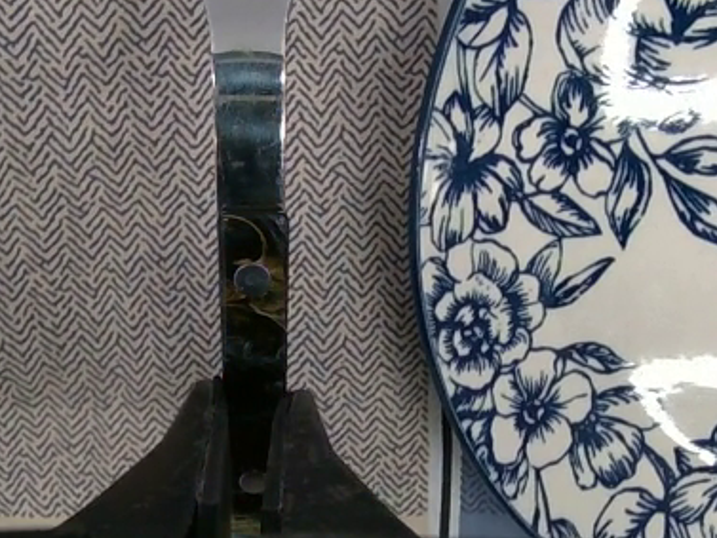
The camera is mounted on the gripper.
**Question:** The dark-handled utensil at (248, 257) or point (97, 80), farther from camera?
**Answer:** Point (97, 80), it's more distant.

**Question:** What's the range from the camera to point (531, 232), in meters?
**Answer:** About 0.170 meters from the camera.

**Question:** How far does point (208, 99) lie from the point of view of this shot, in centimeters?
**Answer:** The depth is 16.4 centimeters.

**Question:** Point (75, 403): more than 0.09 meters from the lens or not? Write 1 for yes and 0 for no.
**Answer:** 1

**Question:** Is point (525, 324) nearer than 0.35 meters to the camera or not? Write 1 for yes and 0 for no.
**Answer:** 1

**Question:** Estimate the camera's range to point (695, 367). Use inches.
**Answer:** It's 7.1 inches away.

